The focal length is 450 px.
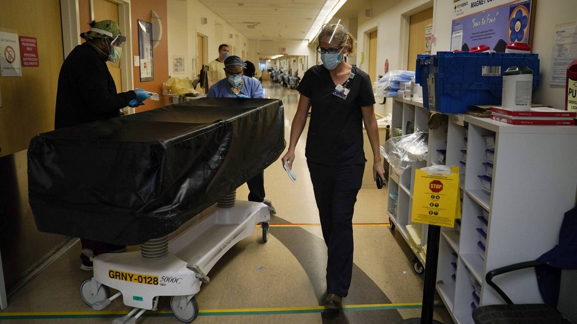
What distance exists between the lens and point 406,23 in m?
6.19

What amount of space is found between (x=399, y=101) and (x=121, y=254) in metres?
2.40

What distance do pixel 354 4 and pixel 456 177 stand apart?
7899 millimetres

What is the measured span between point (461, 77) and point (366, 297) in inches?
54.0

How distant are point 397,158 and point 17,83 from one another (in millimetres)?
2503

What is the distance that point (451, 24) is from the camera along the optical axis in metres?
3.82

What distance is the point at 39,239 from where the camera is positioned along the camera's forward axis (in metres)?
3.07

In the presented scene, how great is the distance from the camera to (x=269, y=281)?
290 centimetres

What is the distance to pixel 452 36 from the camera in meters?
3.69

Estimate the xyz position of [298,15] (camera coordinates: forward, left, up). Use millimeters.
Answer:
(12812, -276, 4181)

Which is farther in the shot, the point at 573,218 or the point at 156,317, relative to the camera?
the point at 156,317

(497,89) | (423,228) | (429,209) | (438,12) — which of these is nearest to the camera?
(429,209)

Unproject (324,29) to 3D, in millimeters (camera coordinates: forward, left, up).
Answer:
(2527, -201, 744)

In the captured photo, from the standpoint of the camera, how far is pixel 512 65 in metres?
2.24

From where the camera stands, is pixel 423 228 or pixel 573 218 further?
pixel 423 228

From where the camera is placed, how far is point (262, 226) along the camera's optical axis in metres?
3.49

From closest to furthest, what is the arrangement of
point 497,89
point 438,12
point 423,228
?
point 497,89 < point 423,228 < point 438,12

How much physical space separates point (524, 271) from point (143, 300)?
182 cm

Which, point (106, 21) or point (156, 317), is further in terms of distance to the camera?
point (106, 21)

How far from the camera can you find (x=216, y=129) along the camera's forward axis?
2328 millimetres

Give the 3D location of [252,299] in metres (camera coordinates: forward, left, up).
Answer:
(2.66, 0.21, -0.82)

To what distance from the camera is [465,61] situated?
7.25 ft

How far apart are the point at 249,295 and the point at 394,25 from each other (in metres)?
5.09
